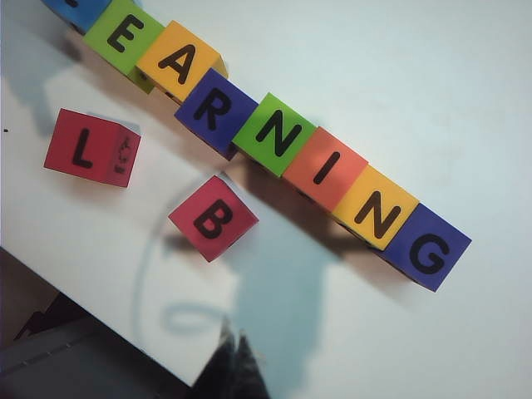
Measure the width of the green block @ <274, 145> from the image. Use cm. 4.8 cm.
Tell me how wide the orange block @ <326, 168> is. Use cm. 4.9 cm.
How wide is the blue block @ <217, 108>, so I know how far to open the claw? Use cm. 4.9 cm.
